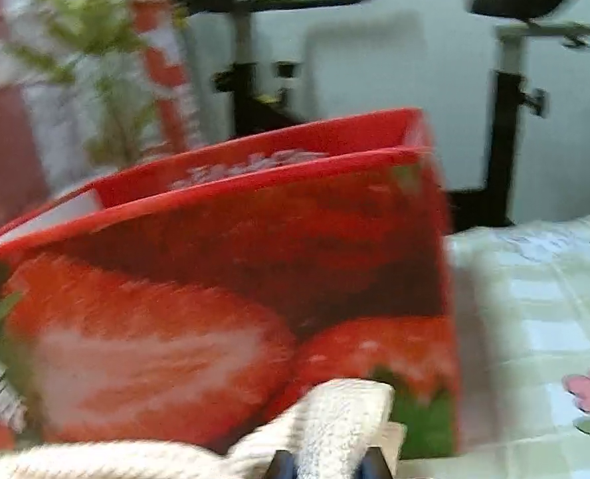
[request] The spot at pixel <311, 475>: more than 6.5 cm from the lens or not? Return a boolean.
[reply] True
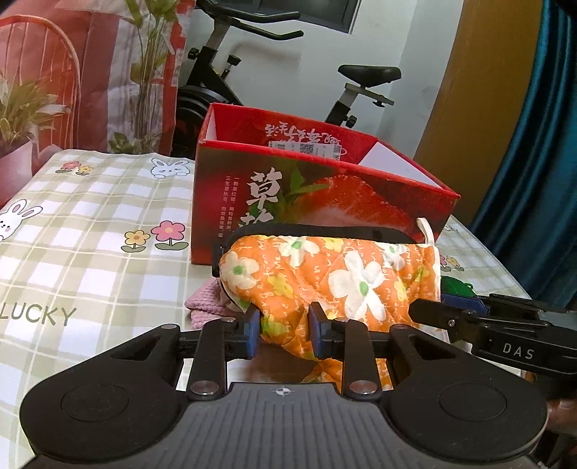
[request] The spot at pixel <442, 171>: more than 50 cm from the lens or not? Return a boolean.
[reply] True
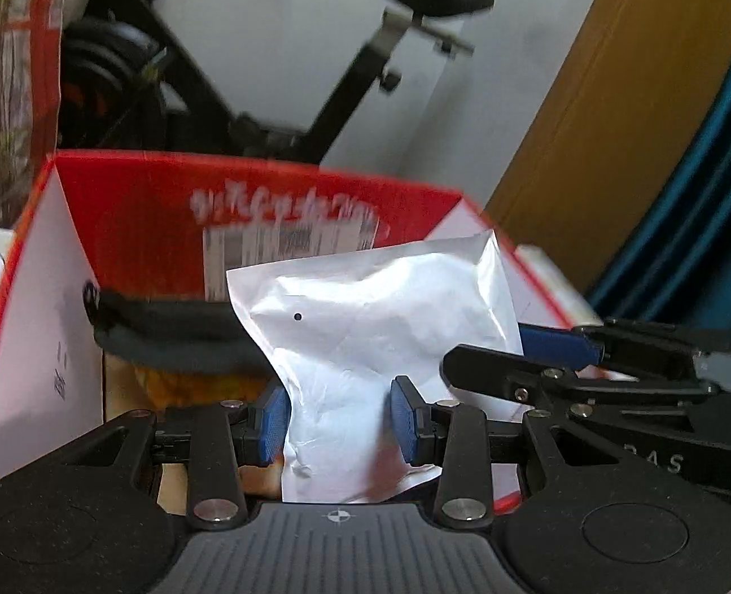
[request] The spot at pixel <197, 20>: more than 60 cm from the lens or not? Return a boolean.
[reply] True
